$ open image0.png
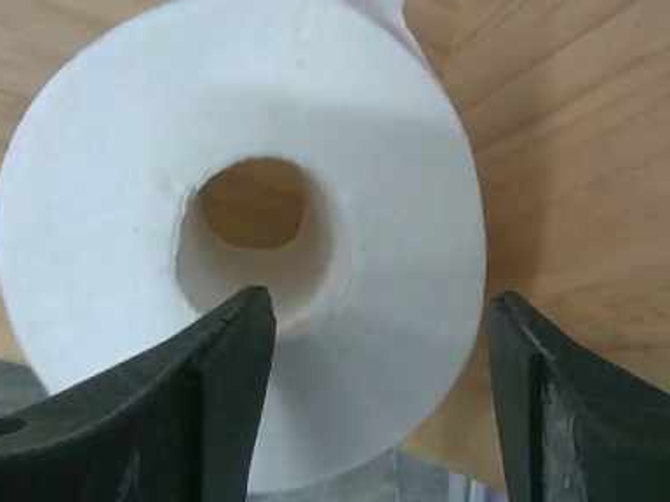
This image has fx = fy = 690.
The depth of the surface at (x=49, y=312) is 0.146 meters.
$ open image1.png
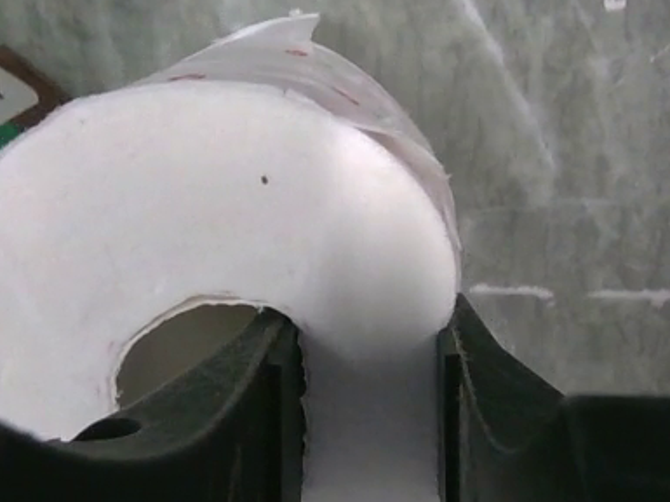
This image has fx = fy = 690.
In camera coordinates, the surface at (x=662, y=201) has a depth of 0.224 meters.
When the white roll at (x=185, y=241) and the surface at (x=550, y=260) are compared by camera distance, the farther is the surface at (x=550, y=260).
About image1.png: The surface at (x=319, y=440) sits 0.128 meters from the camera.
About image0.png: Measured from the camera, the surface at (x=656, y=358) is 0.123 meters away.
